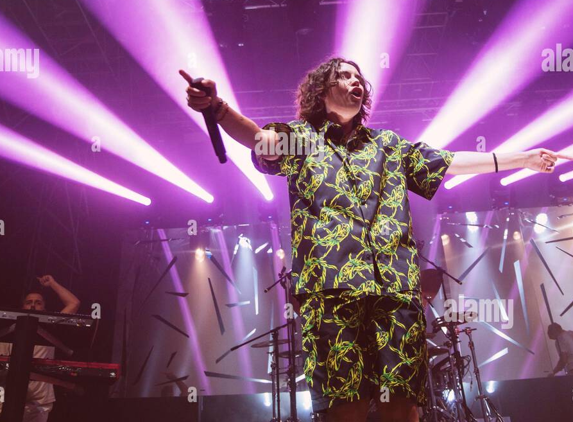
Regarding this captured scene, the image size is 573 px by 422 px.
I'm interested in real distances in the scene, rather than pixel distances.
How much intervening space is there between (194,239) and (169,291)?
0.98 meters

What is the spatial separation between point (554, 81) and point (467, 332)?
4895mm

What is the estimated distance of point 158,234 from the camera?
9.34 m

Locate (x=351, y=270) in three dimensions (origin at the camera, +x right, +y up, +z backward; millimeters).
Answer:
(197, -175, -1575)

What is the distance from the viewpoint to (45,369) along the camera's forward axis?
387 cm

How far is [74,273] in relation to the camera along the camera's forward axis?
7.95 metres

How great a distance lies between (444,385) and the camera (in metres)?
6.15

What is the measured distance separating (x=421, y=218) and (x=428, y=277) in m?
4.16

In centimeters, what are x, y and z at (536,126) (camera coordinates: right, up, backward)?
(451, 152, -929)

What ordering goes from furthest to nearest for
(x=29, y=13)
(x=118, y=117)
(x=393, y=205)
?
(x=118, y=117) → (x=29, y=13) → (x=393, y=205)

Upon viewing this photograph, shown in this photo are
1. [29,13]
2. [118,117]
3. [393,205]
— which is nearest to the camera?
[393,205]

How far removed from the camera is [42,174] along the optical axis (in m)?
7.17

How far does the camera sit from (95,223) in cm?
850

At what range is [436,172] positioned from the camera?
77.6 inches

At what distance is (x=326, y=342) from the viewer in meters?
1.55

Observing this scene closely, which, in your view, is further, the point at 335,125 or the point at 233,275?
the point at 233,275

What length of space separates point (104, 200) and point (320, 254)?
780cm

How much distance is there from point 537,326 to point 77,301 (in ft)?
22.8

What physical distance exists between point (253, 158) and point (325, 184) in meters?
0.33

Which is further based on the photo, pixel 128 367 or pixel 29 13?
pixel 128 367

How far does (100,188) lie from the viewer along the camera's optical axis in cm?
823

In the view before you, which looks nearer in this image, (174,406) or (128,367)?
(174,406)

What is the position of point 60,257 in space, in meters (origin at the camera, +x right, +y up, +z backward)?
(-3.27, -0.67, -7.61)
